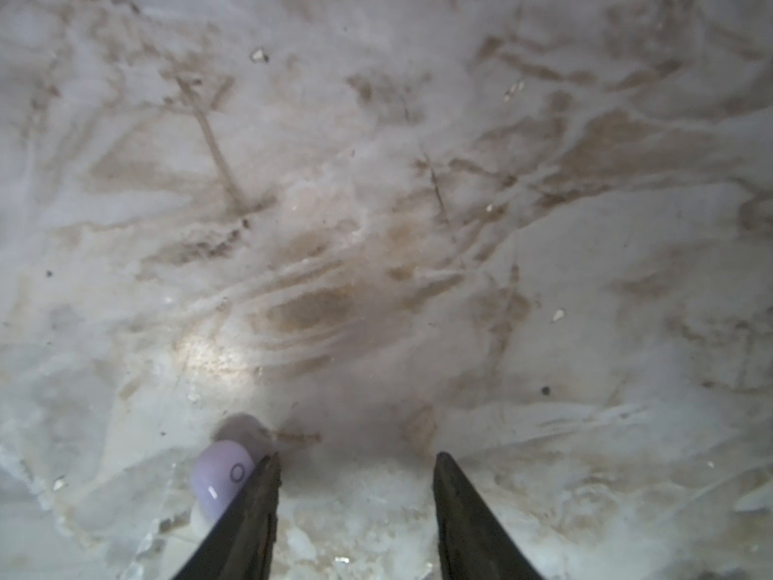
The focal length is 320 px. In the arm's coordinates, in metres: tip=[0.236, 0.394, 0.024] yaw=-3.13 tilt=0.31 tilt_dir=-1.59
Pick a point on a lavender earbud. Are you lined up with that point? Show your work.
Lavender earbud: pixel (224, 466)
Spot straight below the gripper: (353, 459)
Offset right in the image ≈ -0.036 m
Offset up in the image ≈ 0.004 m
Image right, in the arm's axes = (cos(yaw), sin(yaw)) = (cos(-3.13), sin(-3.13)) = (-1.000, -0.012)
Image up, in the arm's axes = (-sin(yaw), cos(yaw)) = (0.012, -1.000)
Move = offset right × image right + offset up × image up = -0.036 × (-1.000, -0.012) + 0.004 × (0.012, -1.000) = (0.036, -0.004) m
Goal = tip + move = (0.236, 0.394) + (0.036, -0.004) = (0.272, 0.390) m
Length of the move = √(0.036² + (-0.004)²) = 0.036 m
Lined up (within 0.02 m)? 0.036 ≥ 0.02, so no
